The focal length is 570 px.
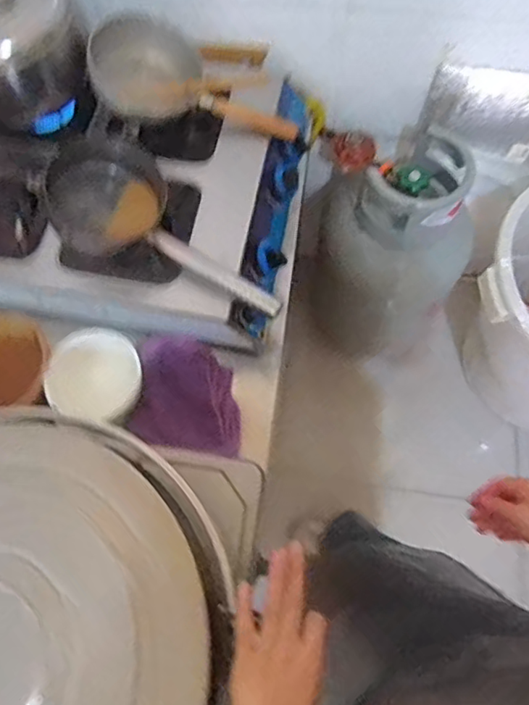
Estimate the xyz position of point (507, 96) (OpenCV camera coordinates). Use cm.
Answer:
(43.4, -45.8, 98.6)

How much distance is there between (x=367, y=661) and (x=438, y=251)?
75.0 centimetres

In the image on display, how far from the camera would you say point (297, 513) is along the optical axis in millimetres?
1413

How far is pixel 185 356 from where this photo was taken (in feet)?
2.815

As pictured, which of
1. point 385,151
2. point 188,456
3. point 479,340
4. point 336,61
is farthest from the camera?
point 479,340

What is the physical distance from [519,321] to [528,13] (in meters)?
0.521

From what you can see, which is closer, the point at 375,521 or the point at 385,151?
the point at 385,151

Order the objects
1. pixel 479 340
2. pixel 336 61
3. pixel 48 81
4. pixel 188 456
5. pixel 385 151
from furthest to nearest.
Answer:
pixel 479 340
pixel 385 151
pixel 336 61
pixel 48 81
pixel 188 456

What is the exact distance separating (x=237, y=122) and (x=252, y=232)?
0.189 meters

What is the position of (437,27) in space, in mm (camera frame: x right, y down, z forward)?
(286, -537, 899)

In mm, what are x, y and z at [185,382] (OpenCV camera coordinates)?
(-118, 44, 857)

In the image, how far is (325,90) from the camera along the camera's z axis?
103.4cm

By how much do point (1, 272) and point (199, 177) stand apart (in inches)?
13.05

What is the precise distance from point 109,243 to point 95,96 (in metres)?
0.262

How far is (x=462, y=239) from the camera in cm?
110.7

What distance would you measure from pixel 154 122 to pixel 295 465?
0.888 m

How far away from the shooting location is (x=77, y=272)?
0.821 meters

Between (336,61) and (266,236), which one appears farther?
(336,61)

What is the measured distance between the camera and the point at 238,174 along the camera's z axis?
851mm

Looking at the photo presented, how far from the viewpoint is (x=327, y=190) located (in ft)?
4.162

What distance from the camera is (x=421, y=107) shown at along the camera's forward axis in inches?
40.94

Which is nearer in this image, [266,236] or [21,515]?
[21,515]

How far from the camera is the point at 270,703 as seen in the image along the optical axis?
49.0 cm
